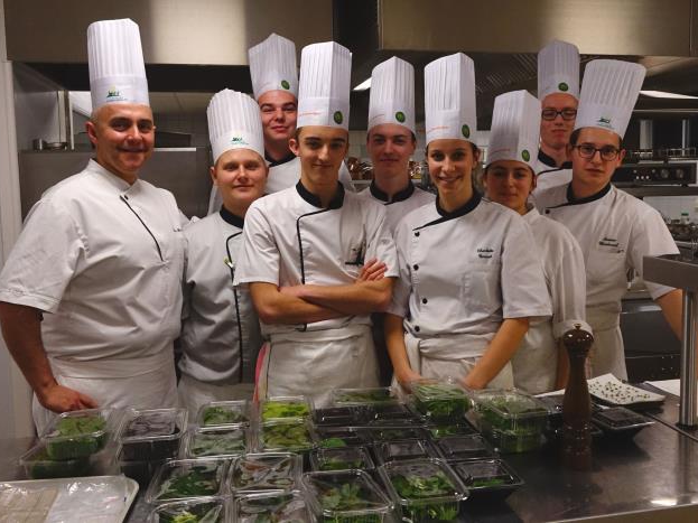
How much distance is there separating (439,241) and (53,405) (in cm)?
125

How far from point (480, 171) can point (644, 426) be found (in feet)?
7.52

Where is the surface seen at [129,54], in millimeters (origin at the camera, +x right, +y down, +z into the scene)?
(-724, -683, 2058)

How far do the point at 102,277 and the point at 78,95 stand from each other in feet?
8.16

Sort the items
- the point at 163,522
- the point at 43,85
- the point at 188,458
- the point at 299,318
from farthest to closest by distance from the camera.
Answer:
the point at 43,85, the point at 299,318, the point at 188,458, the point at 163,522

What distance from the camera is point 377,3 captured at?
8.13 feet

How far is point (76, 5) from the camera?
2622mm

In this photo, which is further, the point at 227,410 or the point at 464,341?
the point at 464,341

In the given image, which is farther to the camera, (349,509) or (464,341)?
(464,341)

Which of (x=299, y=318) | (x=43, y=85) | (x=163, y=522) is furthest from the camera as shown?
(x=43, y=85)

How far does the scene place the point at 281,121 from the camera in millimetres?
2437

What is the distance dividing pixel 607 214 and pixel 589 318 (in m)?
0.42

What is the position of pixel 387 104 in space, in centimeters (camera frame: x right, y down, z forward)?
(14, -58, 232)

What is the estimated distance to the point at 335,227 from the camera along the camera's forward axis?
2.01 m

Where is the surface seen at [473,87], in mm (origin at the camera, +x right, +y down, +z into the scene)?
(413, -576, 2073)

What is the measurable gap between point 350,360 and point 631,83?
157cm

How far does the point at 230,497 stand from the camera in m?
1.04

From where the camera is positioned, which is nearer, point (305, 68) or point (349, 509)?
point (349, 509)

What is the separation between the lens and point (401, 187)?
239 cm

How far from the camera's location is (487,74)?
3.06 metres

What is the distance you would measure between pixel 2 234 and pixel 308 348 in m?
1.58

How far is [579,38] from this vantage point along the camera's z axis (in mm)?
2862

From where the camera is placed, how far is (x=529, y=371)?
85.2 inches
